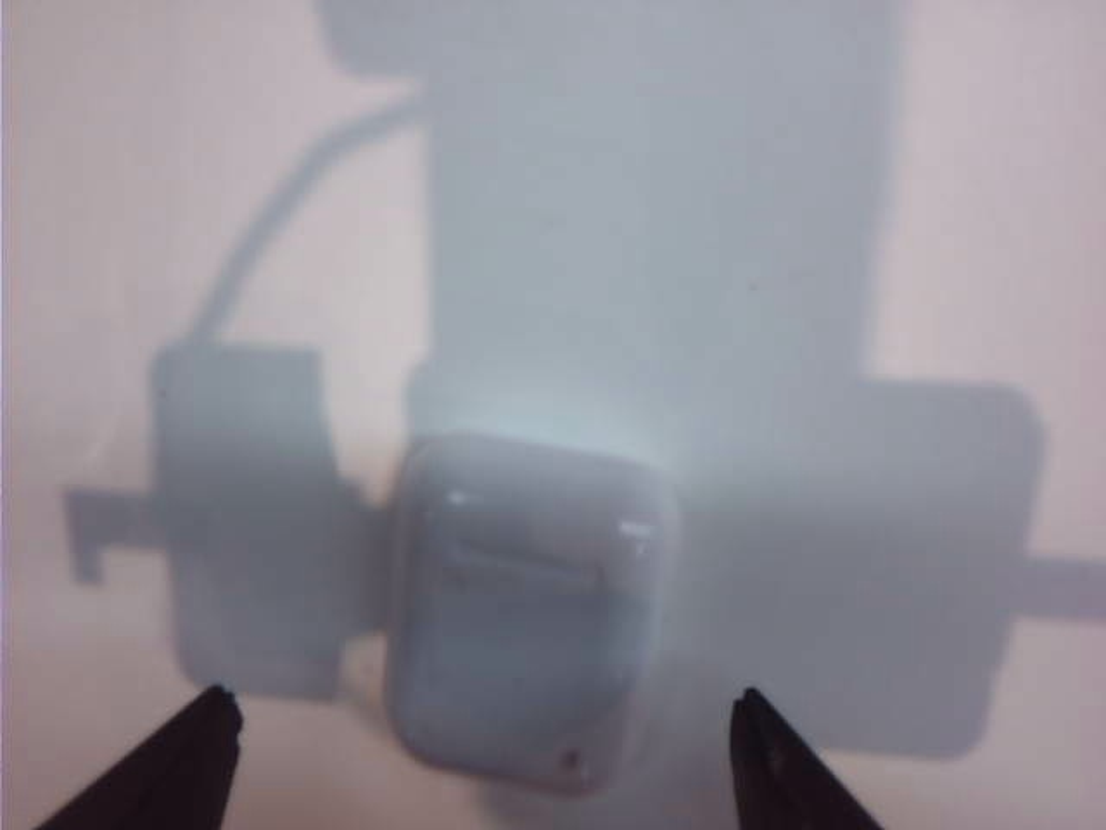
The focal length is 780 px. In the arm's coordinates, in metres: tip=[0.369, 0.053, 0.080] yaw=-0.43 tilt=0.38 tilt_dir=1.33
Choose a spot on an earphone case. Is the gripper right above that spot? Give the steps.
Earphone case: pixel (527, 606)
Spot straight below the gripper: (522, 618)
Error right in the picture: about 0.000 m
Error up in the picture: about 0.001 m
Picture right, in the arm's axes = (cos(yaw), sin(yaw)) = (cos(-0.43), sin(-0.43)) = (0.909, -0.417)
Picture up, in the arm's axes = (-sin(yaw), cos(yaw)) = (0.417, 0.909)
Move = error right * picture right + error up * picture up = 0.000 * (0.909, -0.417) + 0.001 * (0.417, 0.909) = (0.000, 0.001) m
Target = tip + move = (0.369, 0.053) + (0.000, 0.001) = (0.369, 0.054) m
Distance to move = sqrt(0.000^2 + 0.001^2) = 0.001 m
Lined up (within 0.02 m)? 0.001 < 0.02, so yes
